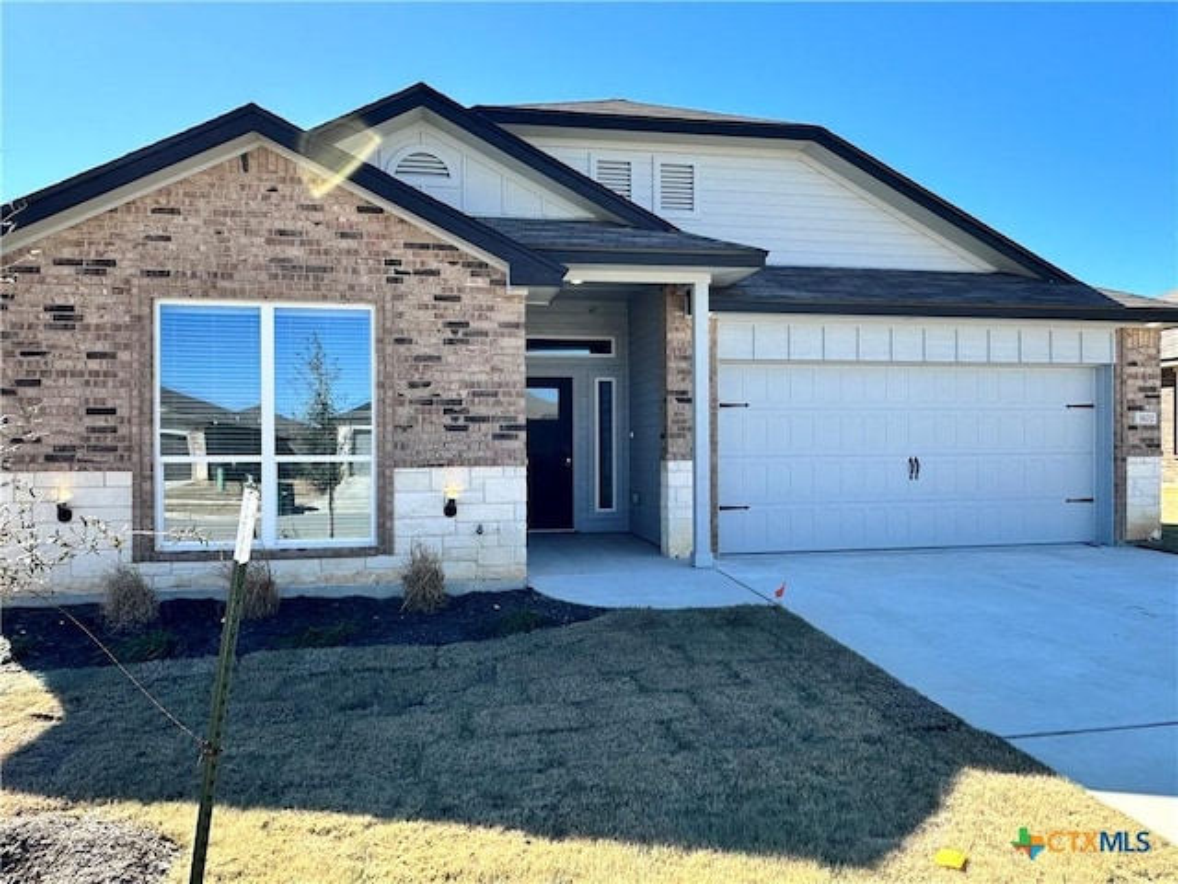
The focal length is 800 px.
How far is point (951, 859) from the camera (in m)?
3.047
